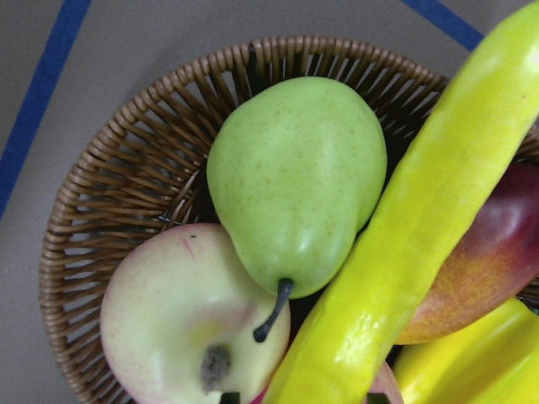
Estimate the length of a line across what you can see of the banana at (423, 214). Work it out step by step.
Real size ~ 3.2 cm
Edges: (385, 191), (460, 238)
Size in pixels = sqrt((460 - 385)**2 + (238 - 191)**2) = 89 px
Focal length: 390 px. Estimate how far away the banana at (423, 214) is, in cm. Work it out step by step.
Depth = focal length * real size / size in pixels = 390 * 3.2 / 89 = 14.0 cm
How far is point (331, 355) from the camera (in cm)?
14.4
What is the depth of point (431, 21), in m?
0.198
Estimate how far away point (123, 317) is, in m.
0.142
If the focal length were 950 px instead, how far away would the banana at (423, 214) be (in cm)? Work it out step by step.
Depth = focal length * real size / size in pixels = 950 * 3.2 / 89 = 34.2 cm
